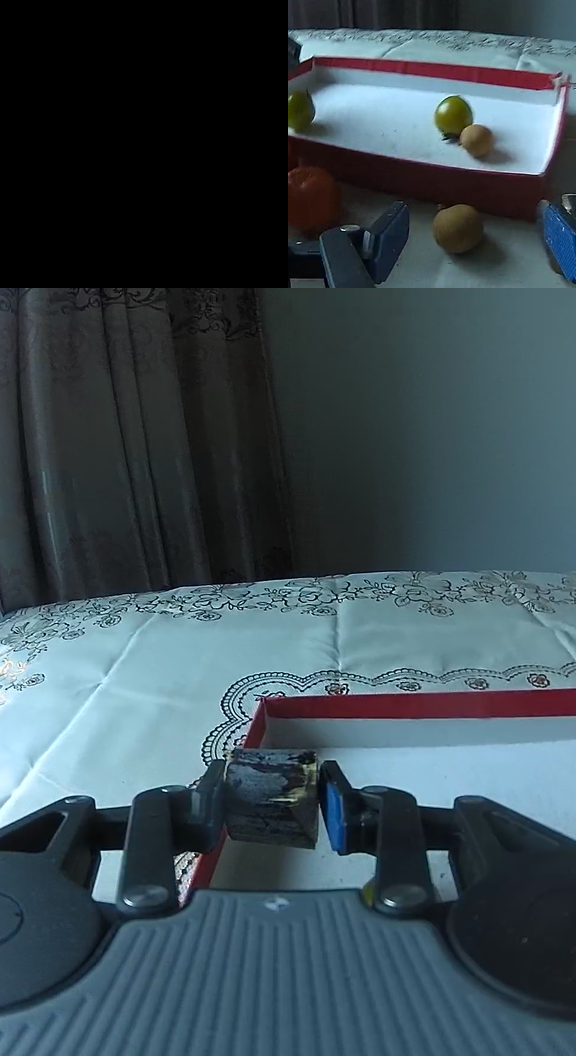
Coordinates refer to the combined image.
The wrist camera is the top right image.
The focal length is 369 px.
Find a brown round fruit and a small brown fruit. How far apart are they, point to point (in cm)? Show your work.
Brown round fruit: at (457, 228), depth ≈ 19.1 cm
Small brown fruit: at (477, 140), depth ≈ 28.6 cm
Offset in the image plane ≈ 4.4 cm
Depth offset = 28.6 − 19.1 = 9.5 cm
Total distance = √(offset in the image plane² + depth offset²) = √(4.4² + 9.5²) = 10.5 cm
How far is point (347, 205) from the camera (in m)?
0.234
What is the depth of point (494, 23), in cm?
136.0
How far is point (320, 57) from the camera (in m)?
0.438
